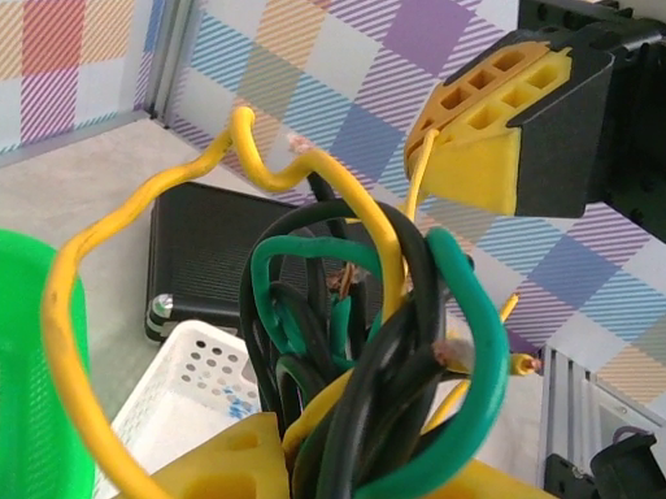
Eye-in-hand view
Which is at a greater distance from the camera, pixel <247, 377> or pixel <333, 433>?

Pixel <247, 377>.

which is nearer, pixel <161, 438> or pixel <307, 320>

Pixel <307, 320>.

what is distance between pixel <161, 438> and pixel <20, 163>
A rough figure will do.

Roughly 387 millimeters.

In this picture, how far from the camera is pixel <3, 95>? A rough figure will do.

Roughly 577 millimeters.

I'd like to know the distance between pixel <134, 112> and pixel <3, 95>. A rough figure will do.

Roughly 246 millimeters.

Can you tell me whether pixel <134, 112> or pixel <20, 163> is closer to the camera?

Pixel <20, 163>.

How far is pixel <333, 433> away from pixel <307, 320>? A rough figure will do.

Roughly 35 millimeters.

